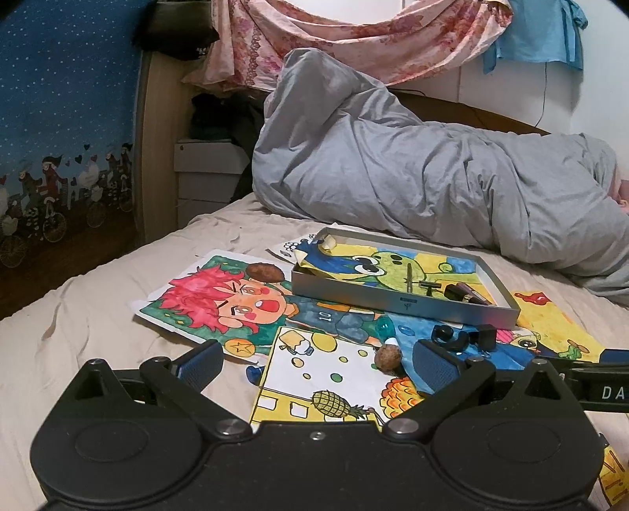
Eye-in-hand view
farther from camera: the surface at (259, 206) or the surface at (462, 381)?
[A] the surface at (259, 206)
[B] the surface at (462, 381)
A
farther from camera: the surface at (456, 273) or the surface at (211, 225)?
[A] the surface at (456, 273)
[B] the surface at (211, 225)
B
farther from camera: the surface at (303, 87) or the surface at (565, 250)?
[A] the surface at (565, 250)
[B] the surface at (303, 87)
B
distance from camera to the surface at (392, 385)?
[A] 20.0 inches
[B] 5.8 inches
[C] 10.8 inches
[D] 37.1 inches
C
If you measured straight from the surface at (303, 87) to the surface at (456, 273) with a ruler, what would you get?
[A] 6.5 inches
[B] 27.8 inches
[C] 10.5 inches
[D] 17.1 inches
B
